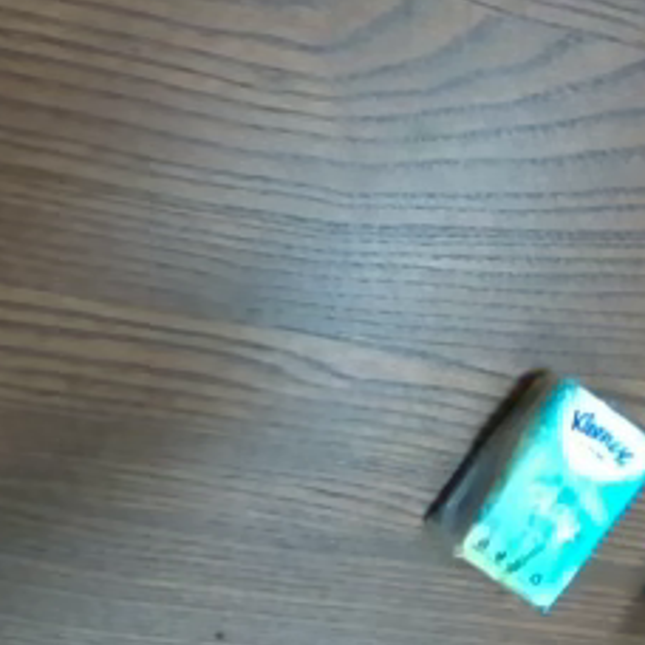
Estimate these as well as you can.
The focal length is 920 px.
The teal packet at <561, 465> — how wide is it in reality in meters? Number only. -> 0.06
